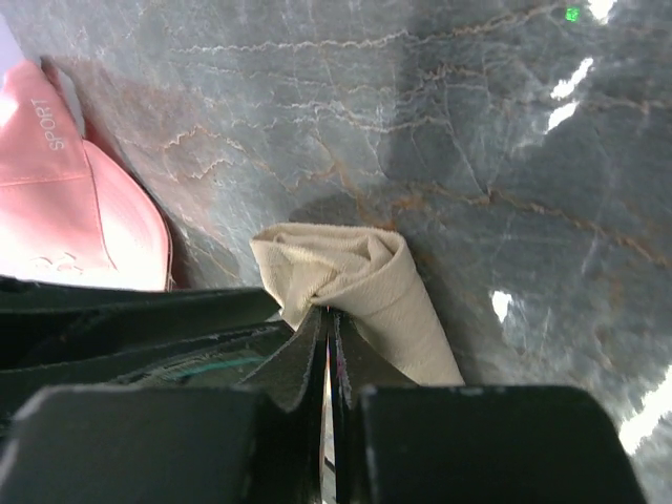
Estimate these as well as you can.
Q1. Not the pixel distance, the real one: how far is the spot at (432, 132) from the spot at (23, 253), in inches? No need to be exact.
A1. ~15 inches

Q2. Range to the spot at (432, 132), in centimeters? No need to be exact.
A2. Roughly 10 centimeters.

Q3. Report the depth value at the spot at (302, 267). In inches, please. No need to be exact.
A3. Close to 6 inches.

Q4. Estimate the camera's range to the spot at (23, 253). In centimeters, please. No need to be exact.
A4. Roughly 34 centimeters from the viewpoint.

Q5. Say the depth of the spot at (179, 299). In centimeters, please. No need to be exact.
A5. Roughly 14 centimeters from the viewpoint.

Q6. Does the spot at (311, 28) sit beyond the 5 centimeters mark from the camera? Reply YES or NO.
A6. YES.

